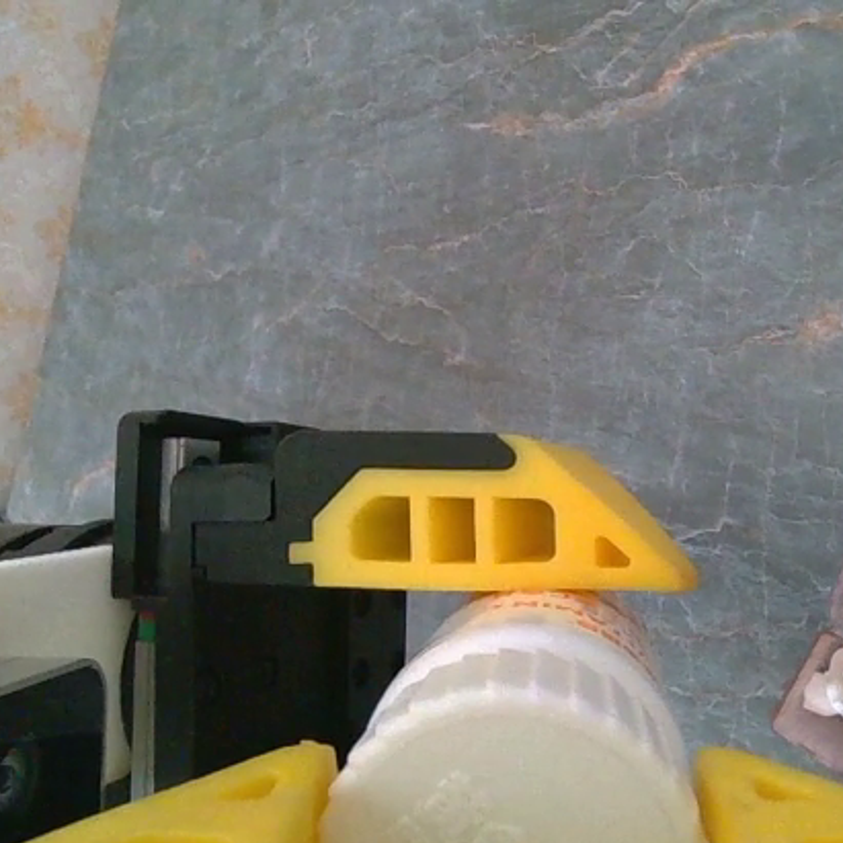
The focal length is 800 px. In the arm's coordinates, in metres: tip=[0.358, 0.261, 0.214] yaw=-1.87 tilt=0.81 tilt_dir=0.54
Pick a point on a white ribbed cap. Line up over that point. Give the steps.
White ribbed cap: at (511, 825)
Going straight down, the gripper lands at: (520, 787)
Error right in the picture ≈ 0.007 m
Error up in the picture ≈ 0.000 m
Picture right, in the arm's axes = (cos(yaw), sin(yaw)) = (cos(-1.87), sin(-1.87)) = (-0.295, -0.956)
Picture up, in the arm's axes = (-sin(yaw), cos(yaw)) = (0.956, -0.295)
Move = error right × picture right + error up × picture up = 0.007 × (-0.295, -0.956) + 0.000 × (0.956, -0.295) = (-0.002, -0.007) m
Goal = tip + move = (0.358, 0.261) + (-0.002, -0.007) = (0.356, 0.254) m
Distance to move = √((-0.002)² + (-0.007)²) = 0.007 m
Lined up to begin with (within 0.02 m)? 0.007 < 0.02, so yes
